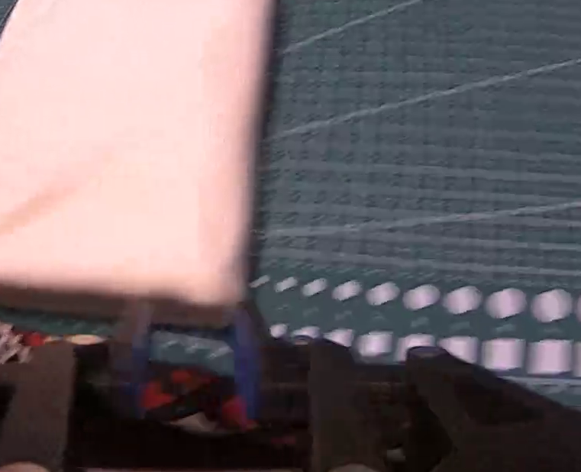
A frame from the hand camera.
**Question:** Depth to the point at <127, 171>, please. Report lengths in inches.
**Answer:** 8.0 in

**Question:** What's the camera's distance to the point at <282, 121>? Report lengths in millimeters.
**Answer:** 250 mm

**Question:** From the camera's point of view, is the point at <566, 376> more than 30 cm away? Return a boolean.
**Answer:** false

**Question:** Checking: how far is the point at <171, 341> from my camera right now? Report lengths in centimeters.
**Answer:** 20.5 cm

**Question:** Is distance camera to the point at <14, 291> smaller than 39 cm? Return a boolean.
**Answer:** true

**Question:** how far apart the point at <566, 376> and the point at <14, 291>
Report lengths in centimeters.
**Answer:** 20.8 cm

